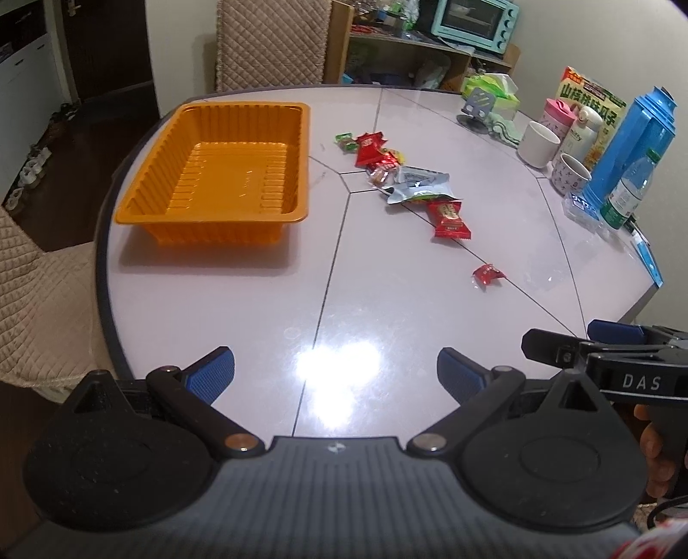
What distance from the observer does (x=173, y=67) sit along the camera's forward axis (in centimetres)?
109.9

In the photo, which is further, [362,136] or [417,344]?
[362,136]

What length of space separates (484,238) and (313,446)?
44.4 centimetres

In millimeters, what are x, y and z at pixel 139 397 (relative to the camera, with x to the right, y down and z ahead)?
(-60, 39, 79)

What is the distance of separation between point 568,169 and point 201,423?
71.9 centimetres

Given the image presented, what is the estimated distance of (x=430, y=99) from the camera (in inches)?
28.27

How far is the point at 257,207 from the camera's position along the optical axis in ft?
1.32

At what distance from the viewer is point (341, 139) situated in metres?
0.51

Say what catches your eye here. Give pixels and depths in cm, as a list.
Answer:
- teal oven [475,26]: 104.0 cm
- orange tray [214,168]: 44.1 cm
- pale round table [241,301]: 32.7 cm

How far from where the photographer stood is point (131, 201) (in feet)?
1.00

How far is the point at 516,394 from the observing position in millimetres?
77

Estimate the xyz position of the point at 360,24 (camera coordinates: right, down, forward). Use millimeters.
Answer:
(100, -988, 997)

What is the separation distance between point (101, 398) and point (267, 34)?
4.258 feet

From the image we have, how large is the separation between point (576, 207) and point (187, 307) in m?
0.68

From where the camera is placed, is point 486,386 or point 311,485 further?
point 486,386

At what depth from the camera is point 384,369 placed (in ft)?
1.00

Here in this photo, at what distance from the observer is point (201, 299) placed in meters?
0.32

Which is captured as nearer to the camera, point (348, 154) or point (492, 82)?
point (348, 154)
